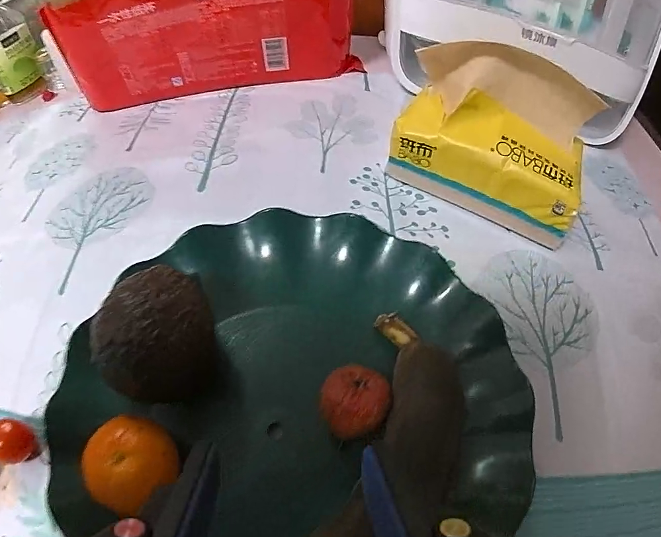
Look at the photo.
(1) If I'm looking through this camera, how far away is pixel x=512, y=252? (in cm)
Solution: 24.9 centimetres.
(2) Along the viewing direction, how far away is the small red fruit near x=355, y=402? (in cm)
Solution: 15.9 centimetres.
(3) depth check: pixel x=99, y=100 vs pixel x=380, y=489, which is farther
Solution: Pixel x=99, y=100.
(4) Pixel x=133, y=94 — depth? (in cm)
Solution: 34.9 centimetres.
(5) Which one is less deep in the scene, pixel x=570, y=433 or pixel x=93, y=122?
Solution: Pixel x=570, y=433.
